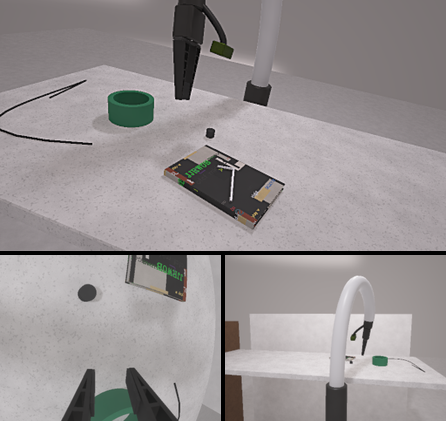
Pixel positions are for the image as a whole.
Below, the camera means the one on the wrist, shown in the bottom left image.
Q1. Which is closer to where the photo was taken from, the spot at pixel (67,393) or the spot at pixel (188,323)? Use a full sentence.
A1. Comparing the spot at pixel (67,393) with the spot at pixel (188,323), the nearer to the camera is the spot at pixel (67,393).

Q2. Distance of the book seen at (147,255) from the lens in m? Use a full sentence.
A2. In camera coordinates, the book seen at (147,255) has a depth of 0.170 m.

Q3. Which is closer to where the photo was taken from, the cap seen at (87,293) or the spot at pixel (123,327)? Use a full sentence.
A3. Comparing how far the cap seen at (87,293) and the spot at pixel (123,327) are from the camera, the nearer is the cap seen at (87,293).

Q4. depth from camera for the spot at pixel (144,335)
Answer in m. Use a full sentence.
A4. The distance from the camera to the spot at pixel (144,335) is 0.204 m.

